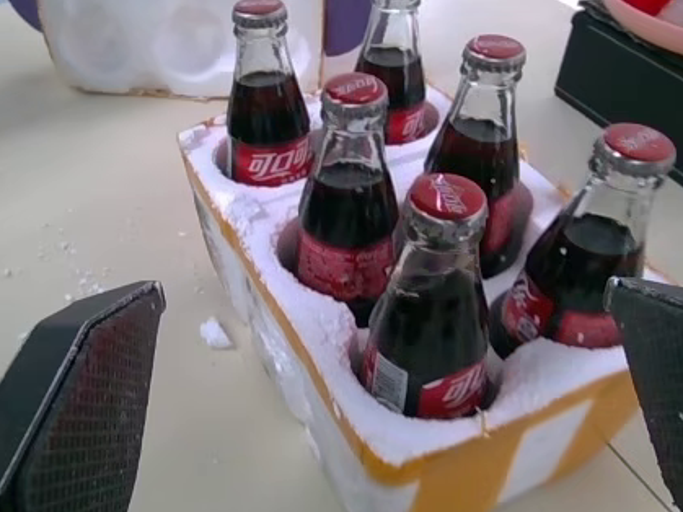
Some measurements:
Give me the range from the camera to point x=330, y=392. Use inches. 10.1in
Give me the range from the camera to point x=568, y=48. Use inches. 23.8in
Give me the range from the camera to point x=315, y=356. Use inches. 10.5in
